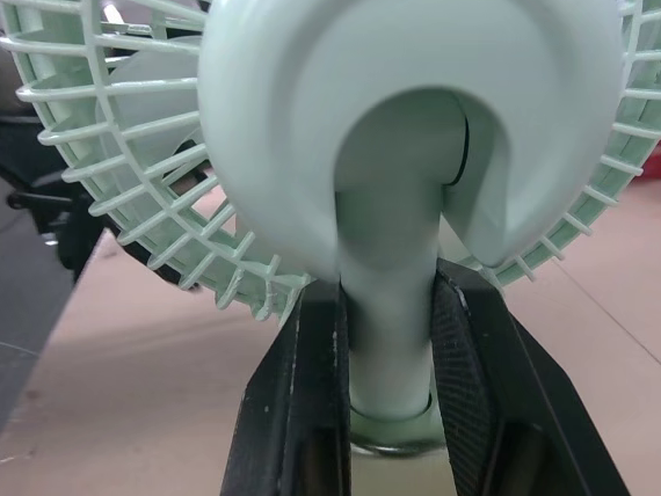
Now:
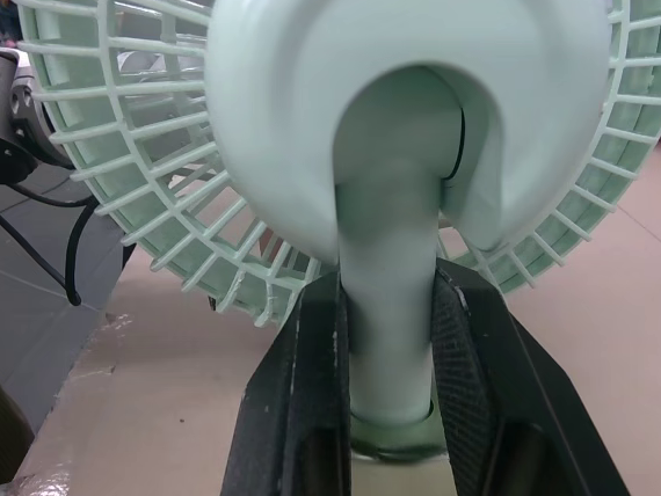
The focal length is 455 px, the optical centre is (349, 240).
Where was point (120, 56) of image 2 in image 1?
moved
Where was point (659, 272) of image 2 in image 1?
[559, 304]
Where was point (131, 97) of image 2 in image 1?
moved
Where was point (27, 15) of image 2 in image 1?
moved
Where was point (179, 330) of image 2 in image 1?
[103, 402]
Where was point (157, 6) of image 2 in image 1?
moved
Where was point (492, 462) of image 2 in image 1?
on the gripper
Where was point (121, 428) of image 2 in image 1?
out of view
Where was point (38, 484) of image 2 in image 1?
out of view
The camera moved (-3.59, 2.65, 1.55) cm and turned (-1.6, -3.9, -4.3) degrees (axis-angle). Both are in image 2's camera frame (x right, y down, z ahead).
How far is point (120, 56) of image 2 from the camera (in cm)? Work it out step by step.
Match in image 1: it moved, so can't triangulate
Depth by eye ≈ 8.8 cm
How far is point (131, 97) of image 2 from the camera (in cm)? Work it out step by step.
Match in image 1: it moved, so can't triangulate
Depth by eye ≈ 9.2 cm
